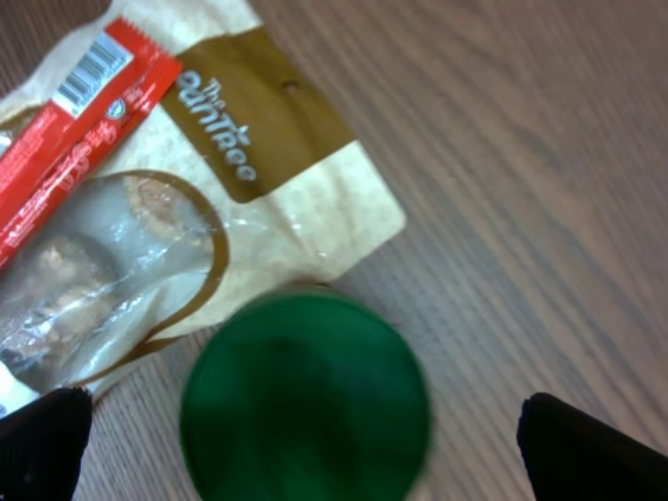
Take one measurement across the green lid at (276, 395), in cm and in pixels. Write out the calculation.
Real size ≈ 6.1 cm
Opposite edges: (184, 395), (426, 395)
Size in pixels = 426 − 184 = 242 px
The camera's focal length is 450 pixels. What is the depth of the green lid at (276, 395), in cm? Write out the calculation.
Depth = focal length × real size / size in pixels = 450 × 6.1 / 242 = 11.3 cm
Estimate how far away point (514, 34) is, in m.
0.210
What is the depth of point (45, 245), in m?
0.172
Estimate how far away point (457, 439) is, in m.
0.197
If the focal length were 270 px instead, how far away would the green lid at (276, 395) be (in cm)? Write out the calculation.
Depth = focal length × real size / size in pixels = 270 × 6.1 / 242 = 6.8 cm
